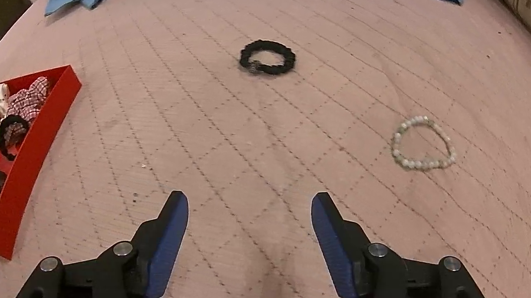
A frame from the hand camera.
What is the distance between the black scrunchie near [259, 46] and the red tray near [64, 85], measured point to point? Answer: Roughly 23.8 centimetres
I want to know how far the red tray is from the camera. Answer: Roughly 26.1 centimetres
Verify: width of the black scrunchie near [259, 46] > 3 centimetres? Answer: Yes
